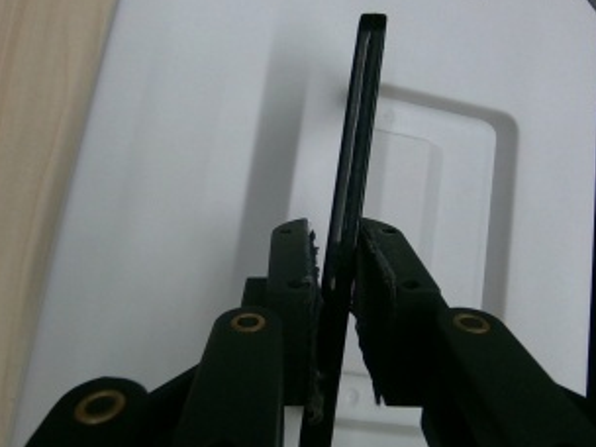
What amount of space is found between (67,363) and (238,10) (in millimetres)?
125

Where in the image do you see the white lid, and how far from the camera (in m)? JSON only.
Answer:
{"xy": [204, 157], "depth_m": 0.137}

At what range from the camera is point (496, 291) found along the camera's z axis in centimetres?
14.5

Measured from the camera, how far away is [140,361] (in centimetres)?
12.7

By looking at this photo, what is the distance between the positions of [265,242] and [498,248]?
81 millimetres

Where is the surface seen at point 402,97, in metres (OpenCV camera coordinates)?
(0.037, -0.045, 0.151)

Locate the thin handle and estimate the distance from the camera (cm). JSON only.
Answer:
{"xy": [361, 138], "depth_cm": 9.7}

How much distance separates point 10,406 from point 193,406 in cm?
25.6

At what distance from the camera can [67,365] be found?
123 mm

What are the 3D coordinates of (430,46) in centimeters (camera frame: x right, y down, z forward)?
(4.8, -6.4, 15.3)

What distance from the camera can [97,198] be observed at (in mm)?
130

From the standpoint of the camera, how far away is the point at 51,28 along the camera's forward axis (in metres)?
0.28

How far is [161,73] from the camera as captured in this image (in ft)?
0.45

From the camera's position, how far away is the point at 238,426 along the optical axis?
5.1 centimetres

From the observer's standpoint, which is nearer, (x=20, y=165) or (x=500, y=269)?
(x=500, y=269)

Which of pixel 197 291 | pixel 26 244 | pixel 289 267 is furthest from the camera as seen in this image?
pixel 26 244

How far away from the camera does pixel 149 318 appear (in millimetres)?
129

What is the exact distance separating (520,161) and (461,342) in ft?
0.36
